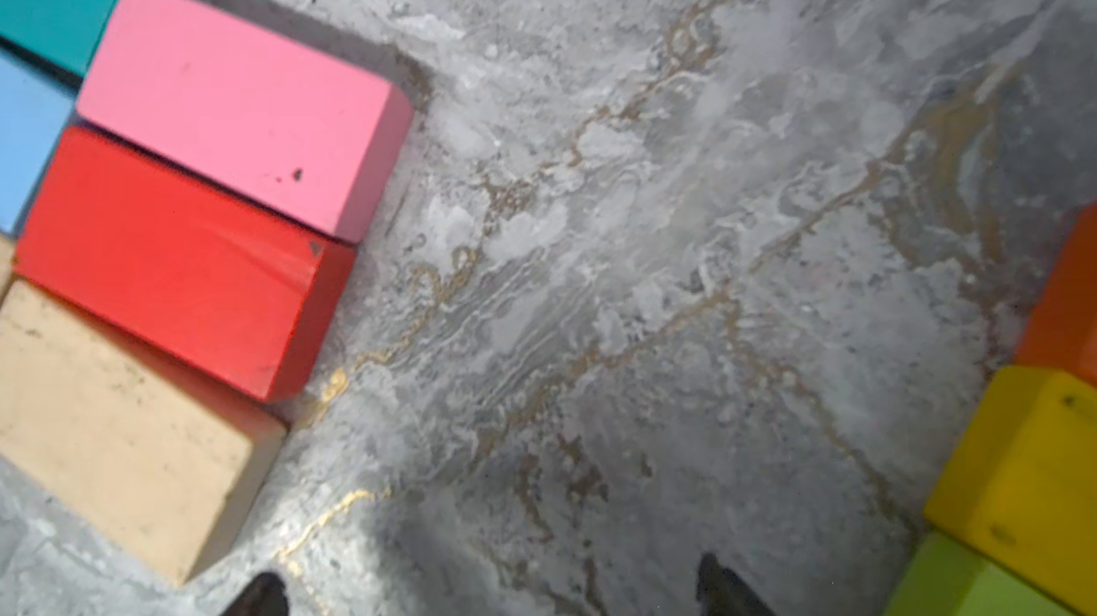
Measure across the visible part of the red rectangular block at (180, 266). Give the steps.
Real size ~ 2.9 cm
Endpoints: (146, 341), (216, 188)
Size in the image = sqrt((216 - 146)**2 + (341 - 188)**2) = 168 px
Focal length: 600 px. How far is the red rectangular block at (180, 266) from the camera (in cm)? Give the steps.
Depth = focal length * real size / size in the image = 600 * 2.9 / 168 = 10.4 cm
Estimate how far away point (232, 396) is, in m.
0.117
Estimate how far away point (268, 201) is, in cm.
11.0
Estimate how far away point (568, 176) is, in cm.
11.7
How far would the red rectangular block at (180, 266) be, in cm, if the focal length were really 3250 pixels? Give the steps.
Depth = focal length * real size / size in the image = 3250 * 2.9 / 168 = 56.1 cm
